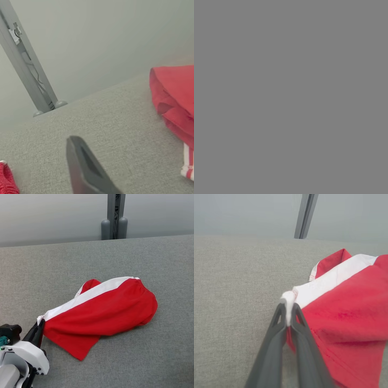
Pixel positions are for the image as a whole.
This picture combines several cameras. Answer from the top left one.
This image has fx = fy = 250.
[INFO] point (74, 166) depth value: 95 mm
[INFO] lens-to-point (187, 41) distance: 692 mm
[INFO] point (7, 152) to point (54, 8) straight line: 406 mm
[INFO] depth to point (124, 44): 680 mm
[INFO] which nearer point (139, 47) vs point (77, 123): Point (77, 123)
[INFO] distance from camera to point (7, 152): 362 mm
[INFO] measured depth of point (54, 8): 622 mm
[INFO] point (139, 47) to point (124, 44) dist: 36 mm
